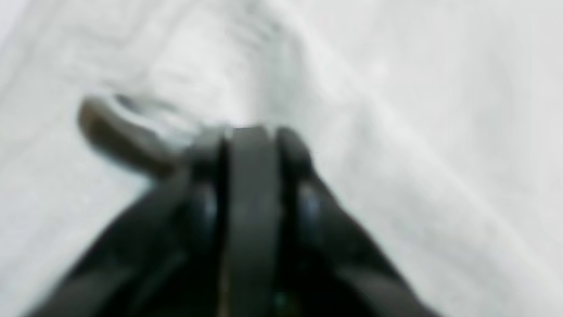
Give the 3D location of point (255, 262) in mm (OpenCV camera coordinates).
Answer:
(-4, 17, 94)

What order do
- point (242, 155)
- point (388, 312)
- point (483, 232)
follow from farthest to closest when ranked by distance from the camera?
point (483, 232) → point (242, 155) → point (388, 312)

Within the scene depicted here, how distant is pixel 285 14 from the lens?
137mm

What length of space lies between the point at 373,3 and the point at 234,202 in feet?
0.235

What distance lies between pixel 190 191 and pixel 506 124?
8.6 centimetres

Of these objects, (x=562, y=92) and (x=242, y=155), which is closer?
(x=242, y=155)

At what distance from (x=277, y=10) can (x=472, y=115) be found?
0.053 m

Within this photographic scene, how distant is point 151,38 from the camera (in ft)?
0.424

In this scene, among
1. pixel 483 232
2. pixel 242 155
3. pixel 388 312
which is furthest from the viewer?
pixel 483 232

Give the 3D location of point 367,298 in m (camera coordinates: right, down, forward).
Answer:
(0.011, 0.018, 0.076)

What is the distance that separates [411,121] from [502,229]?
0.109 ft

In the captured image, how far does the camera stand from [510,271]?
0.139 metres

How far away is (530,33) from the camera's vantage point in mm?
155

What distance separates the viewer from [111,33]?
0.416 feet

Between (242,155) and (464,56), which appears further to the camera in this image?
(464,56)

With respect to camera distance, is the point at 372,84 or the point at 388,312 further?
the point at 372,84

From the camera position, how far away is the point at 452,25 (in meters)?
0.149

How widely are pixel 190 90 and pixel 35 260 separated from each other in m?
0.048

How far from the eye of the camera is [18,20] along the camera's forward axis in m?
0.122

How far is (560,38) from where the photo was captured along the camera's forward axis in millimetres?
157

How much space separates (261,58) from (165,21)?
0.023 meters

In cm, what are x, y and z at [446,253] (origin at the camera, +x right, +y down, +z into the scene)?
(3.7, 2.2, 13.6)

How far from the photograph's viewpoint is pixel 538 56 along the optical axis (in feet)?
0.505
